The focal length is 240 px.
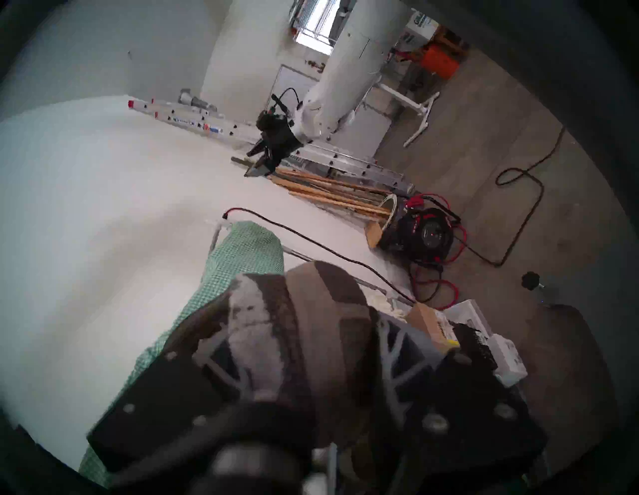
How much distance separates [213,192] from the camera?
1353 millimetres

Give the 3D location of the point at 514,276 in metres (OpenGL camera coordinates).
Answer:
(0.780, -0.121, -0.870)

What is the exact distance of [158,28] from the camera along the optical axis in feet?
6.640

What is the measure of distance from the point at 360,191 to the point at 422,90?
6.782ft

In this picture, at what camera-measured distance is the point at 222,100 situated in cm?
360.5

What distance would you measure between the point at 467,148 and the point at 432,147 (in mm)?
570

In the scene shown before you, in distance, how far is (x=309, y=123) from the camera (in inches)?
19.52

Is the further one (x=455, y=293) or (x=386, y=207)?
(x=386, y=207)

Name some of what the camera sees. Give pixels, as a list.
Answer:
- clog (312, 310)

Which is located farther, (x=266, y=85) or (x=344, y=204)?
(x=266, y=85)

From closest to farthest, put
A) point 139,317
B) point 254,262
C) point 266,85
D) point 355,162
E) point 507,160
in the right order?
point 254,262, point 139,317, point 507,160, point 355,162, point 266,85

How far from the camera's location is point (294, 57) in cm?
336.3

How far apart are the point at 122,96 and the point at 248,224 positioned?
285.6 centimetres

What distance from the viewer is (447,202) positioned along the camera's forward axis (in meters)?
1.527

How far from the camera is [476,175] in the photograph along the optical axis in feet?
4.445

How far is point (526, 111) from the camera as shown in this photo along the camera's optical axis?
1.072 m

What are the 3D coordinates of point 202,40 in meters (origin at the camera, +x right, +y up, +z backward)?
(-1.603, 2.841, -2.829)

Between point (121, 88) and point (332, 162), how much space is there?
237.5cm
